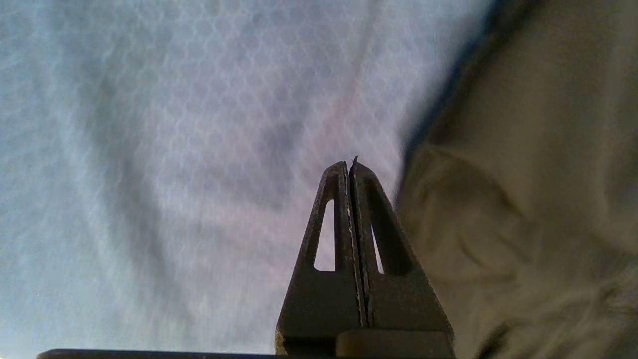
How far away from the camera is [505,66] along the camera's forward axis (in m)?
0.151

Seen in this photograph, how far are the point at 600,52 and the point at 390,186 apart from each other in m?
0.117

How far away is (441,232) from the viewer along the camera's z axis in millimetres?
199

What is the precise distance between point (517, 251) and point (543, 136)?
0.098 metres

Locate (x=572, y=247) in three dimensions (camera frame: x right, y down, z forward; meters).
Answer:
(0.198, 0.050, 0.247)

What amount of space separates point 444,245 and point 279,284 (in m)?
0.106

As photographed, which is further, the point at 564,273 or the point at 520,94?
the point at 564,273

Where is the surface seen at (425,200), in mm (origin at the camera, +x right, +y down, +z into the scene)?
(62, 10, 186)

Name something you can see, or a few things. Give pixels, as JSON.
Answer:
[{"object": "sheet", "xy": [174, 149]}]

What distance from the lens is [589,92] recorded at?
159mm

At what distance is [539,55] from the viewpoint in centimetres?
14.8

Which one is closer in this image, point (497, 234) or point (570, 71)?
point (570, 71)

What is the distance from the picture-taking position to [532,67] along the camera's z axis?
150mm

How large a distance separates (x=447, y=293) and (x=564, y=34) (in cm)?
16.7

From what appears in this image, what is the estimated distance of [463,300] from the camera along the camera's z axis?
0.236 meters

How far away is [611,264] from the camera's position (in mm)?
276

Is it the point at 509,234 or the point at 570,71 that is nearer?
the point at 570,71

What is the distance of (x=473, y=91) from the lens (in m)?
0.158
